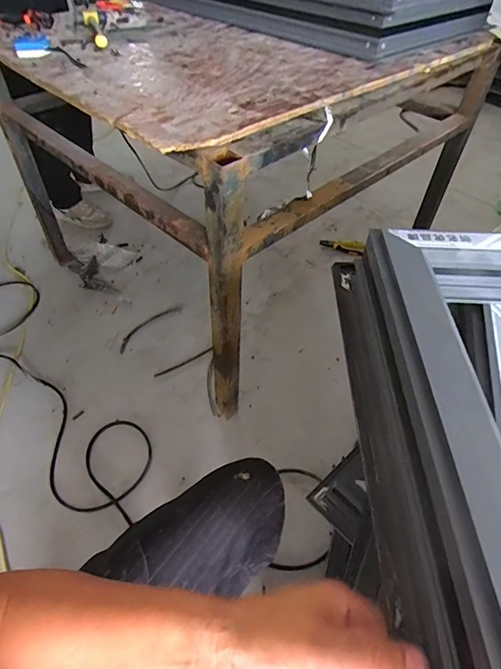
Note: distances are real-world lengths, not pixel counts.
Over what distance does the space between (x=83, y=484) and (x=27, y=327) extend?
0.590 meters

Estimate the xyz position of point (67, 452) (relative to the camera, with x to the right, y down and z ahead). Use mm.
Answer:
(-471, 303, 1037)

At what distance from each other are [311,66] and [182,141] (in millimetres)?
421

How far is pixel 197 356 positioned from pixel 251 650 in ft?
3.461

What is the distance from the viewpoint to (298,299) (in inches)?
58.39

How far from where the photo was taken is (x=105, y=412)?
44.37 inches

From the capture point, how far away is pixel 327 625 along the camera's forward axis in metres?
0.247

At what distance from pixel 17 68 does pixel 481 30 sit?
1.109 meters

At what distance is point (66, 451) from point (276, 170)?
1.598m

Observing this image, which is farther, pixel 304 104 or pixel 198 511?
pixel 304 104

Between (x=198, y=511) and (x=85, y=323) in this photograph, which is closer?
(x=198, y=511)

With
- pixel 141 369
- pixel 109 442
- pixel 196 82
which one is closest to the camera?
pixel 196 82

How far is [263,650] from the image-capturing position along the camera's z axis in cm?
24.1

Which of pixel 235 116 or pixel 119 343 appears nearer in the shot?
pixel 235 116

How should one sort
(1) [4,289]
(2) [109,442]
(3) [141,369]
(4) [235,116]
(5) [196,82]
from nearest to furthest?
(4) [235,116] < (5) [196,82] < (2) [109,442] < (3) [141,369] < (1) [4,289]

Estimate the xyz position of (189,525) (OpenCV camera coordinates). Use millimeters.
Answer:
(-77, 238, 505)

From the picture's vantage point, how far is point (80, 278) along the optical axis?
145.5cm

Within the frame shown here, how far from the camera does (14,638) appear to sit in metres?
0.289

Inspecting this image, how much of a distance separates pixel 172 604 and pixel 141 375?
3.220 ft

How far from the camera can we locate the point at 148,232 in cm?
173.8

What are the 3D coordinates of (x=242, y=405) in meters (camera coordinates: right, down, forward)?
(-0.025, 0.204, 1.173)

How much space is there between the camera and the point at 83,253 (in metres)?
1.500

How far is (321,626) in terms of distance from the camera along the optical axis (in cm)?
24.7
